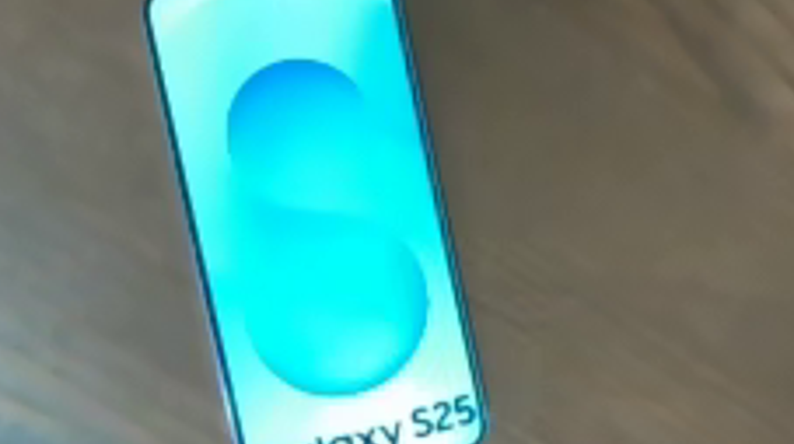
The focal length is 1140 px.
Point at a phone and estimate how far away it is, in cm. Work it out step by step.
Position in the image: (278, 40)
Edges: (196, 250), (439, 198)
Apparent size = sqrt((439 - 196)^2 + (250 - 198)^2) = 249 px
Real size: about 6.7 cm
Depth = focal length * real size / apparent size = 1140 * 6.7 / 249 = 30.7 cm
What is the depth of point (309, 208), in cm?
31.1
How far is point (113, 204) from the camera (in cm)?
30.0
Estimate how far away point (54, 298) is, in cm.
29.4
